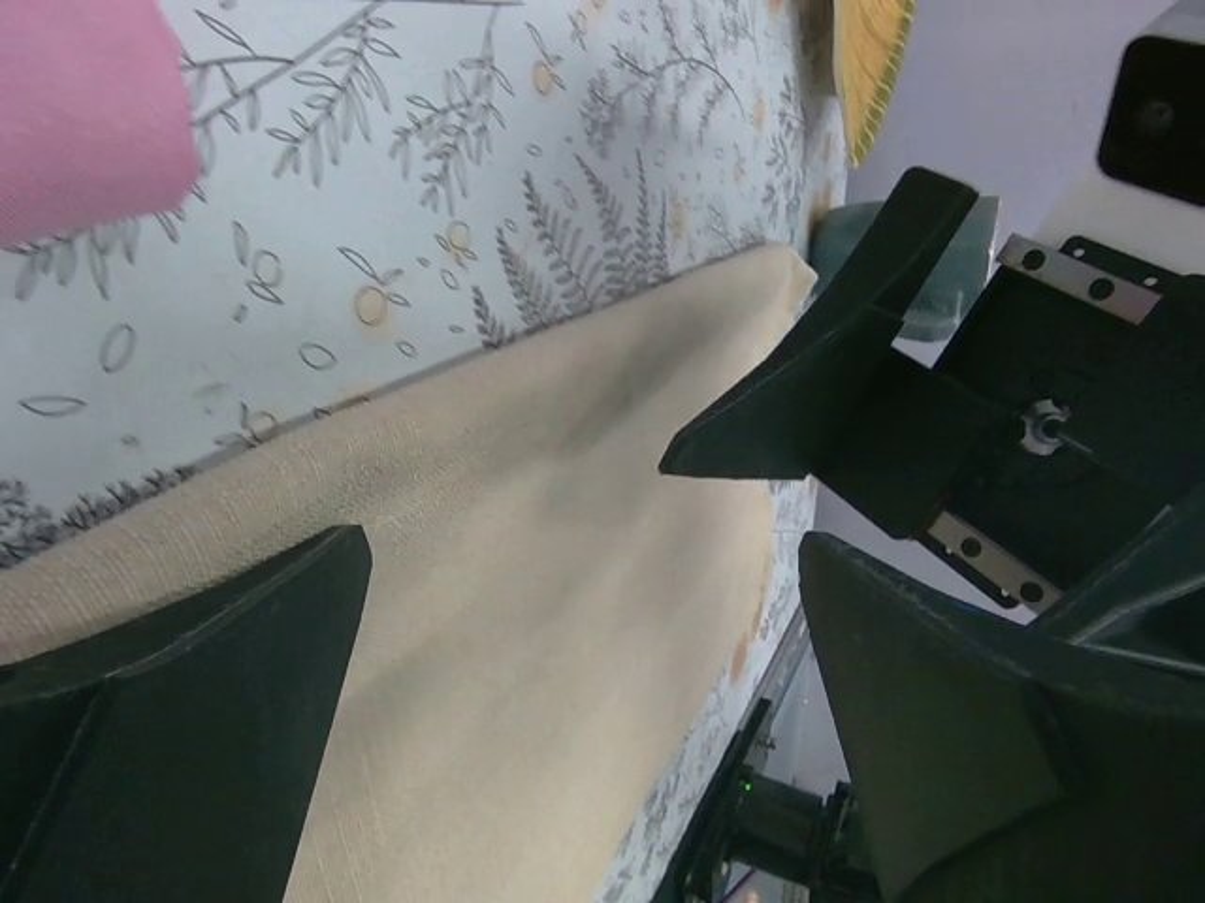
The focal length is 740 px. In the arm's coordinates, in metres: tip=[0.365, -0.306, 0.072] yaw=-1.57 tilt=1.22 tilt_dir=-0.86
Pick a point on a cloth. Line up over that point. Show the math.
Cloth: pixel (98, 149)
Spot straight below the gripper: (405, 517)
Gap right in the image ≈ -0.071 m
Gap up in the image ≈ 0.067 m
Image right, in the arm's axes = (cos(yaw), sin(yaw)) = (cos(-1.57), sin(-1.57)) = (0.001, -1.000)
Image up, in the arm's axes = (-sin(yaw), cos(yaw)) = (1.000, 0.001)
Move = gap right · image right + gap up · image up = -0.071 · (0.001, -1.000) + 0.067 · (1.000, 0.001) = (0.067, 0.071) m
Goal = tip + move = (0.365, -0.306) + (0.067, 0.071) = (0.432, -0.235) m
Length of the move = √(0.067² + 0.071²) = 0.098 m
Lined up before the move (within 0.02 m)? 0.098 ≥ 0.02, so no
